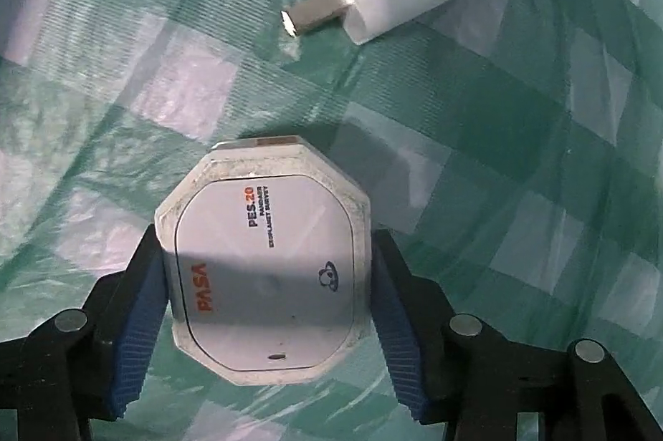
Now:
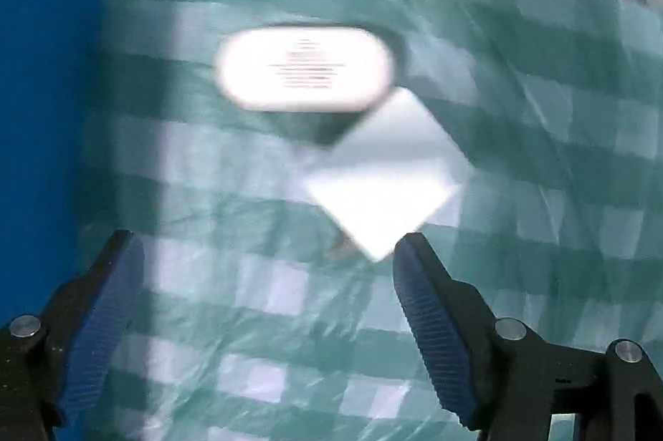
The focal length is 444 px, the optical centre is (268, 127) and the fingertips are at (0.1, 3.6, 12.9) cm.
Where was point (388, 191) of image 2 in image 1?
out of view
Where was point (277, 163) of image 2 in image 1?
out of view
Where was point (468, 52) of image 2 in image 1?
out of view
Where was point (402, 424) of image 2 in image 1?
[331, 387]
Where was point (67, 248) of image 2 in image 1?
out of view
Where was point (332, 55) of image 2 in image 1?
out of view
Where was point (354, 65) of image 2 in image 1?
out of view
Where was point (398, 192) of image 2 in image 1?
out of view
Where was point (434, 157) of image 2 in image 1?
out of view
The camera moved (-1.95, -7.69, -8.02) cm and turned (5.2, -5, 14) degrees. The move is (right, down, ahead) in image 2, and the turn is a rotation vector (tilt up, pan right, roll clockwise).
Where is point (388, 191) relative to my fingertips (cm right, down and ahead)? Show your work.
Same point in image 1: out of view, so can't triangulate
Depth ~ 17.6 cm
Right of the camera ~ 4.9 cm
Down from the camera ~ 2.6 cm
From the fingertips = (right, down, depth) - fingertips = (4.9, 2.6, 17.6) - (0.1, 3.6, 12.9) = (4.8, -1.0, 4.7) cm
Between the fingers? no
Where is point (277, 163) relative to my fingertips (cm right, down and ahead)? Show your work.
Same point in image 1: out of view, so can't triangulate
Depth ~ 20.9 cm
Right of the camera = (x - centre x) * depth / focal length = (277 - 268) * 20.9 / 444 = 0.4 cm
Down from the camera = (y - centre y) * depth / focal length = (163 - 127) * 20.9 / 444 = 1.7 cm
From the fingertips = (right, down, depth) - fingertips = (0.4, 1.7, 20.9) - (0.1, 3.6, 12.9) = (0.3, -1.9, 8.0) cm
Between the fingers? no
